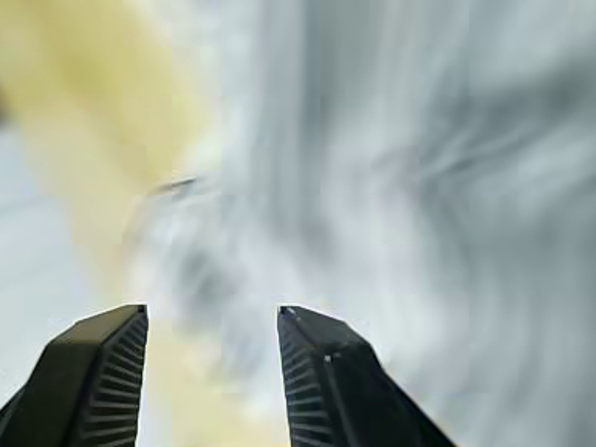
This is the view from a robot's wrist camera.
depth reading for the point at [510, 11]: 9.2 cm
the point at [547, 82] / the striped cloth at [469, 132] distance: 1.7 cm
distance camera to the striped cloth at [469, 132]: 10.5 cm
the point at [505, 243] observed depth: 10.5 cm
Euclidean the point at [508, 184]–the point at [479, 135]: 1.1 cm
